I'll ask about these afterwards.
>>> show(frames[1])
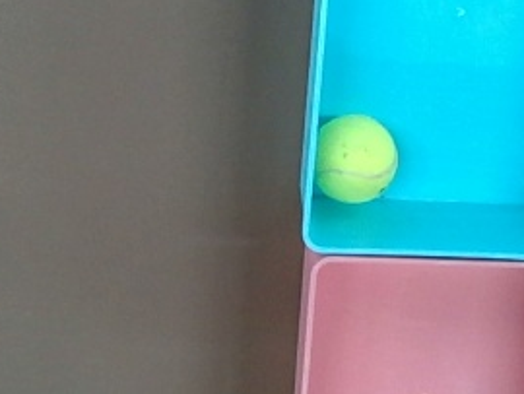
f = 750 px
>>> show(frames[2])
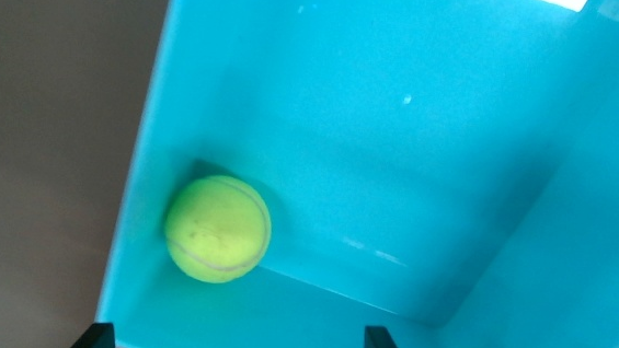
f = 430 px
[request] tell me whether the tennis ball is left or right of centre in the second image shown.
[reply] left
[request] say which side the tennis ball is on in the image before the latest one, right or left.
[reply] right
